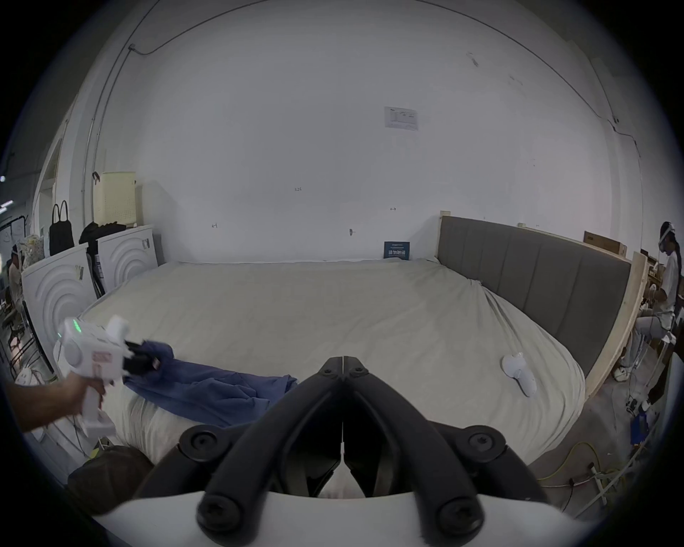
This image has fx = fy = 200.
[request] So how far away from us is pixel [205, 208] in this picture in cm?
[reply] 122.6 centimeters
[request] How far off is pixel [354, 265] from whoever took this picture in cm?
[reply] 112.4 centimeters
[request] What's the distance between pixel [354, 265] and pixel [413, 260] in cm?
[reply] 42.8 centimeters
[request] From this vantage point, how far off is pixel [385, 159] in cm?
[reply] 114.9 centimeters
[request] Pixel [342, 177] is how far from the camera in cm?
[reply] 118.8 centimeters
